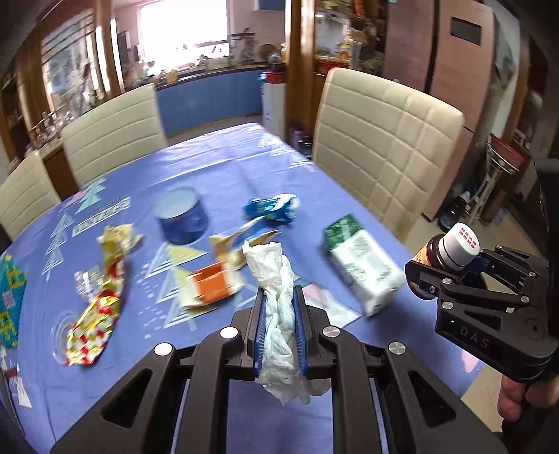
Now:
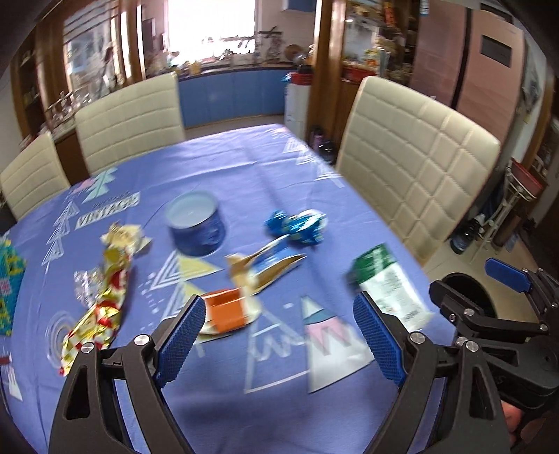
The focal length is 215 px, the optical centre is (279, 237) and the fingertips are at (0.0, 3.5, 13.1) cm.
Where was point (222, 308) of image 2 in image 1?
[207, 283]
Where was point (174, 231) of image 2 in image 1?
[163, 224]
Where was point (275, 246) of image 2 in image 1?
[253, 227]
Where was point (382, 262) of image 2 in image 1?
[350, 230]
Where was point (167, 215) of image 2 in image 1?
[155, 211]
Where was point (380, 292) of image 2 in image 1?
[351, 256]
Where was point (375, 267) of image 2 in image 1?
[343, 235]
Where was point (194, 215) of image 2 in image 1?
[179, 207]
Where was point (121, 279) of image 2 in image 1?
[119, 269]
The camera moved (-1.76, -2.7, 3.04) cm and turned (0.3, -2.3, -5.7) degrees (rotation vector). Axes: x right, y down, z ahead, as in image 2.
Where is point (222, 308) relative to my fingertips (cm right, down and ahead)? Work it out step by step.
In image 1: (207, 283)
Lens distortion: too large to triangulate
Depth by eye ≈ 19.1 cm
Right of the camera ≈ -5.4 cm
Down from the camera ≈ 6.7 cm
From the fingertips = (right, down, depth) - fingertips = (-5.4, 6.7, 19.1) - (0.0, 3.5, 13.1) = (-5.4, 3.2, 6.0) cm
Between the fingers? no
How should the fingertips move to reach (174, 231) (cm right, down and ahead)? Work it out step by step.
In image 1: (163, 224)
Lens distortion: too large to triangulate
Depth by eye ≈ 23.9 cm
Right of the camera ≈ -12.7 cm
Down from the camera ≈ -0.7 cm
From the fingertips = (right, down, depth) - fingertips = (-12.7, -0.7, 23.9) - (0.0, 3.5, 13.1) = (-12.7, -4.2, 10.8) cm
Between the fingers? no
